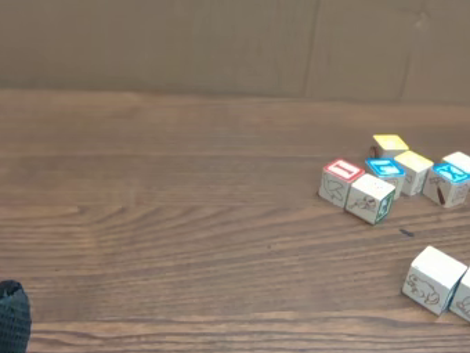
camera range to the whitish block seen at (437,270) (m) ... 0.314
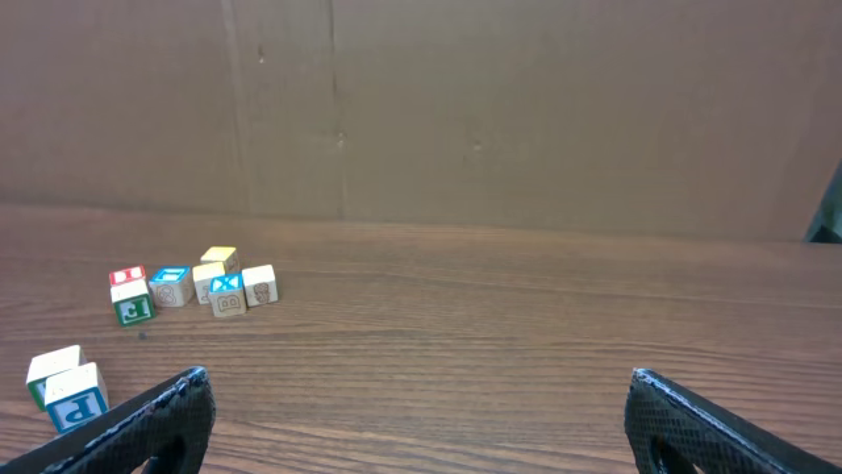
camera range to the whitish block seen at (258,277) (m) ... 0.437
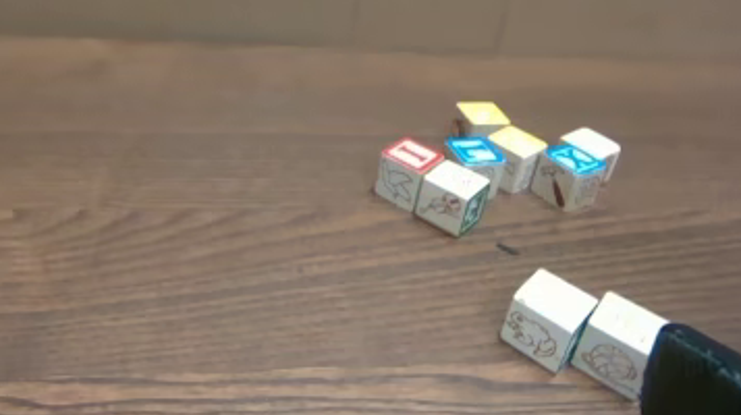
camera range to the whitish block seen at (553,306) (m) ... 0.314
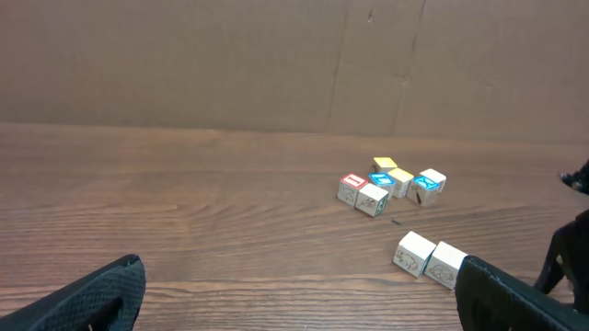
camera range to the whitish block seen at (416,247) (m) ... 0.314
